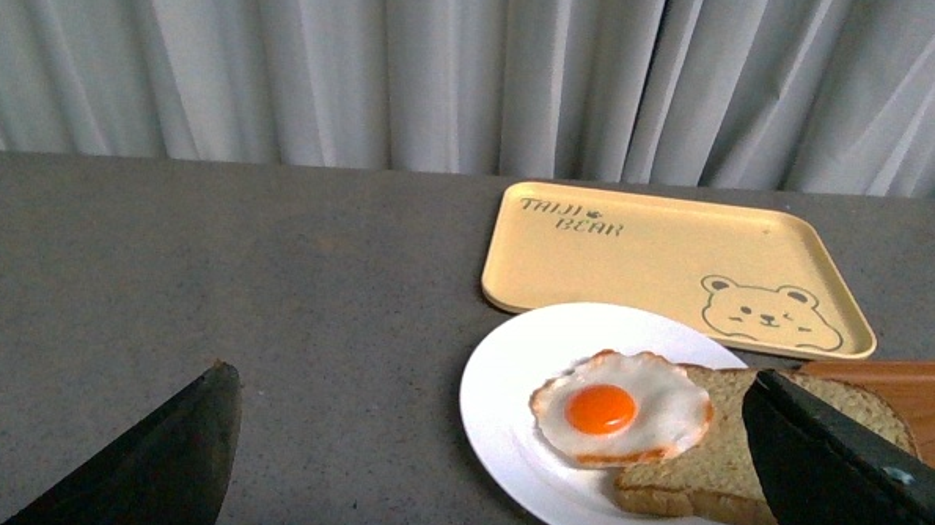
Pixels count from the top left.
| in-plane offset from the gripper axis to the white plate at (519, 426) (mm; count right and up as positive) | [47, -226] |
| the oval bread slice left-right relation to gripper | right |
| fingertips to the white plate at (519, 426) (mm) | 315 |
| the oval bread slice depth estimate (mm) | 338 |
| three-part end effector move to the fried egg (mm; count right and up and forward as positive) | [108, -207, 210] |
